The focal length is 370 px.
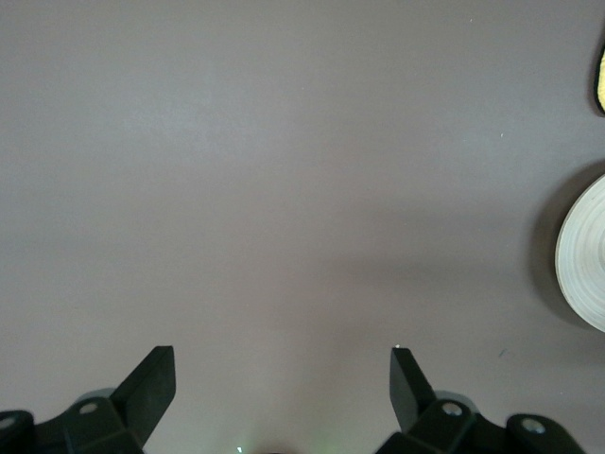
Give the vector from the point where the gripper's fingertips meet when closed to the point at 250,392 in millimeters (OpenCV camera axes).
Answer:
(-92, 234, 507)

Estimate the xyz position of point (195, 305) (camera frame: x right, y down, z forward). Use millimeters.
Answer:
(-193, 130, 642)

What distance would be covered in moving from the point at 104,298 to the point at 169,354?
58.5 centimetres

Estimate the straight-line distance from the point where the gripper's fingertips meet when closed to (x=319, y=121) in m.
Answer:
0.48

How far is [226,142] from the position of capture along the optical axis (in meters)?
0.59

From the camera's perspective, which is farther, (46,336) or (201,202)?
(46,336)

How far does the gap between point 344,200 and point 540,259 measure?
1.141 ft

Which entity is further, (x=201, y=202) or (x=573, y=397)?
(x=573, y=397)

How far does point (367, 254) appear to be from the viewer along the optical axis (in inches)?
24.35

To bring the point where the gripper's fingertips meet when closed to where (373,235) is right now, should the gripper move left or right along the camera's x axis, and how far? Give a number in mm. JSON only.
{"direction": "right", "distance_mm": 124}

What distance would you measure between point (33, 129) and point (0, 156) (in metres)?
0.07

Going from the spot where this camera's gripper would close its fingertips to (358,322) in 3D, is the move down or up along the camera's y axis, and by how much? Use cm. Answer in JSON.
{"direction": "down", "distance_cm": 9.7}

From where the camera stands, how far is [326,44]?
55.8 centimetres

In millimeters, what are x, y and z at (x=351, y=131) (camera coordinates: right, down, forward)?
(72, -157, 581)

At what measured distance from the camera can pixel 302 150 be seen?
588 millimetres

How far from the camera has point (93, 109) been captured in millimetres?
584

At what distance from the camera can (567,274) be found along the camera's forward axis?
1.947 feet

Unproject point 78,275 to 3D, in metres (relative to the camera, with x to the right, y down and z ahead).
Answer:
(-0.396, 0.078, 0.636)

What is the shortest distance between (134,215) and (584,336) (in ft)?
2.65

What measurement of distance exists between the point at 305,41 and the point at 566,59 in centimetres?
40.0

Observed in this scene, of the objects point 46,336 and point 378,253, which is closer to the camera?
point 378,253

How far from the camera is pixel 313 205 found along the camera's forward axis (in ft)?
1.98

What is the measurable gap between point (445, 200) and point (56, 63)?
0.66 meters

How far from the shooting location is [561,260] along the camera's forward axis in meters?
0.59

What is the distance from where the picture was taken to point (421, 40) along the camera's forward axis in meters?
0.55
